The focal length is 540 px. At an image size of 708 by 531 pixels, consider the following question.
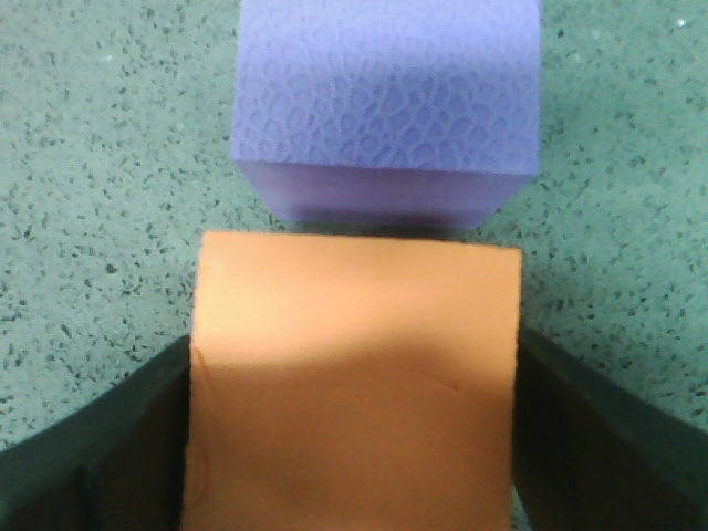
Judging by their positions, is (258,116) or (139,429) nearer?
(139,429)

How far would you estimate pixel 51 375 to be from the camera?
160 mm

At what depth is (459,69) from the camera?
0.355 ft

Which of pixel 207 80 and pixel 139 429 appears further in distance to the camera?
pixel 207 80

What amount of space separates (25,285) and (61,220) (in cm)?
2.2

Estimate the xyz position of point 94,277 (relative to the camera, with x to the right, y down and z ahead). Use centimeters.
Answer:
(-7.8, 1.1, 16.4)

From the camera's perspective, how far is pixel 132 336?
0.16 metres

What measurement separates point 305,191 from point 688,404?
12.3cm

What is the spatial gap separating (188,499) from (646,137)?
15.7 centimetres

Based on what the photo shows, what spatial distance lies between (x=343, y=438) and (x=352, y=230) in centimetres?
7.7

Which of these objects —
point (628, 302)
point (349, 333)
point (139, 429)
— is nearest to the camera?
point (139, 429)

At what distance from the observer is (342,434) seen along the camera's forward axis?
0.10 meters

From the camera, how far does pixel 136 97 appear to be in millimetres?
173

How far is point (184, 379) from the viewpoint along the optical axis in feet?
0.31

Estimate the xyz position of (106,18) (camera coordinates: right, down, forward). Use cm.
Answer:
(-8.0, -7.2, 17.7)

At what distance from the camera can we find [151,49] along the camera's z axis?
0.17 metres

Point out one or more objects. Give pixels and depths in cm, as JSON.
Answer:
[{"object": "orange cube", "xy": [354, 298], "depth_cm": 10.0}, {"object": "purple cube", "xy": [386, 99], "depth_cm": 10.8}]

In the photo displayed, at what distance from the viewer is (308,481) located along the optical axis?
0.10 meters
